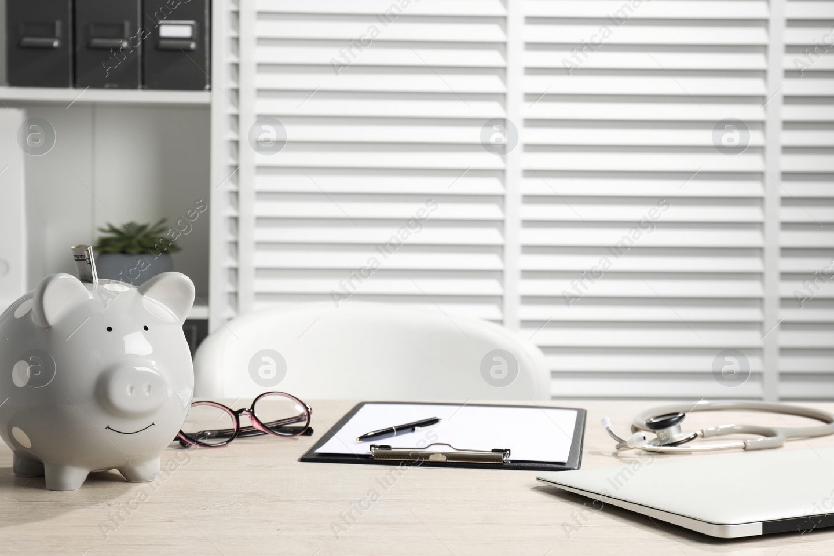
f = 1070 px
| the white ceramic piggy bank width | 17.2 cm |
| depth order the white paper on clipboard @ (462,430) vs the white ceramic piggy bank - farther | the white paper on clipboard |
| distance from camera to the black clipboard @ (448,464) | 85.6 cm |
| the stethoscope tubing z-depth | 92.8 cm |
